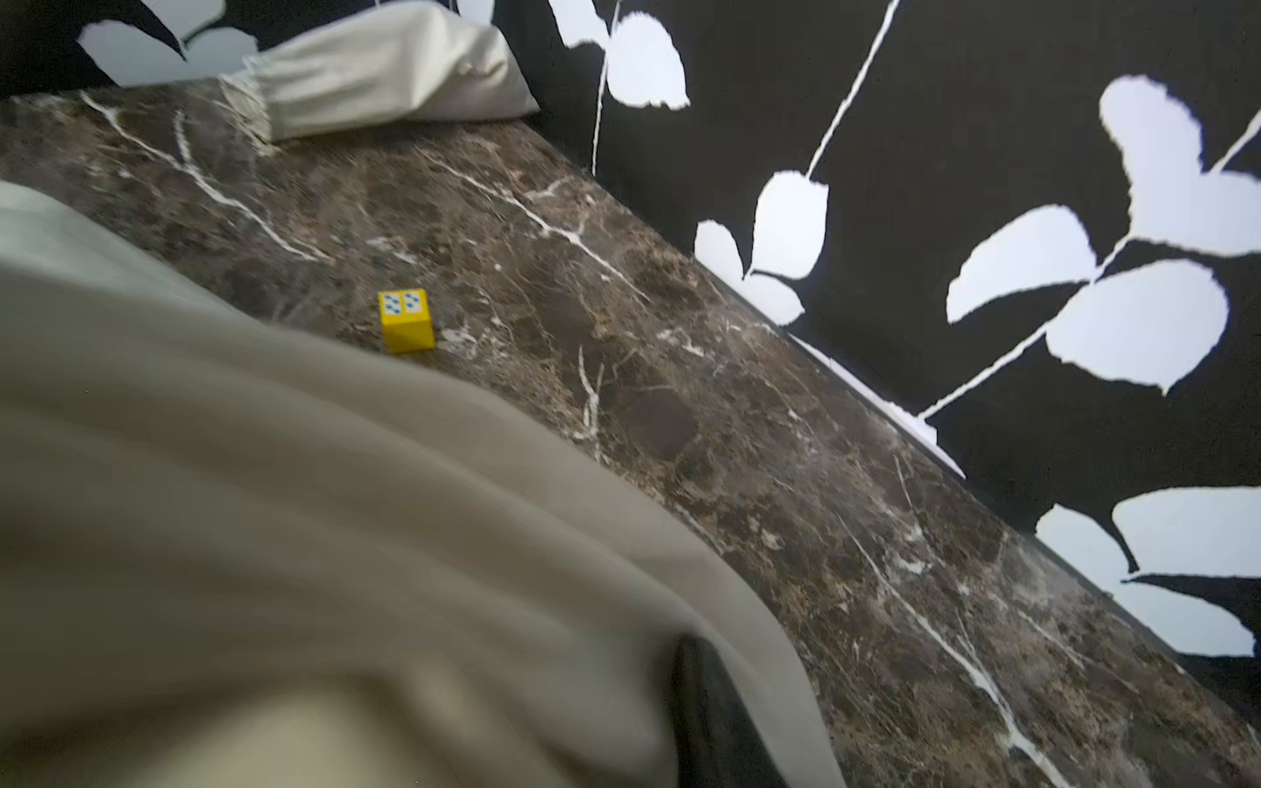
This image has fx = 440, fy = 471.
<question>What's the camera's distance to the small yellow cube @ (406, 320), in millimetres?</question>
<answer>294 millimetres</answer>
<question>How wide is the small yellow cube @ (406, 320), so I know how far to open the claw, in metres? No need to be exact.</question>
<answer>0.03 metres</answer>
